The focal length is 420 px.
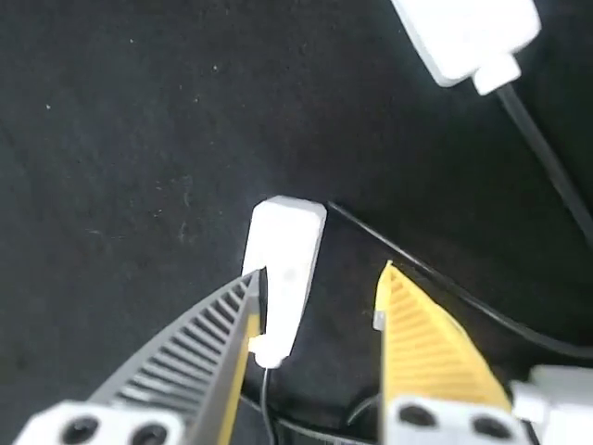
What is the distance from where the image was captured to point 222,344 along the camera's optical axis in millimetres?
97

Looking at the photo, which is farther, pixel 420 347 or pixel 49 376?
pixel 49 376

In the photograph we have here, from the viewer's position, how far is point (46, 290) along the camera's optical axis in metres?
0.18

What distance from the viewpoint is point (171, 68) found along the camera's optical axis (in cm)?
15.6

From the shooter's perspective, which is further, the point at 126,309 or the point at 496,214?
the point at 126,309

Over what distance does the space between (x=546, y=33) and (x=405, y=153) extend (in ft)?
0.18

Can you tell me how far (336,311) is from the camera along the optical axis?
15.7cm

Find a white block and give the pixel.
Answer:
[286, 264]

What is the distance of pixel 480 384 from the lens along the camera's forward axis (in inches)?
3.22

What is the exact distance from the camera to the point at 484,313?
0.480 feet

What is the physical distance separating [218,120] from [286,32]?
3.9cm

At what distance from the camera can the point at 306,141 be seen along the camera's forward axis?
150 mm

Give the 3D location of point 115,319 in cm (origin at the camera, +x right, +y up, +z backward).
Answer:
(-7.2, -4.3, -17.8)

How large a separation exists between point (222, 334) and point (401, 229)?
77mm

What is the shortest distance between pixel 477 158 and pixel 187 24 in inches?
4.39

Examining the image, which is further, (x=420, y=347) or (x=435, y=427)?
(x=420, y=347)

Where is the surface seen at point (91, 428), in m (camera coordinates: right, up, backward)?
(-0.033, -0.036, -0.072)

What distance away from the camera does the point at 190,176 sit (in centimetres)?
16.1
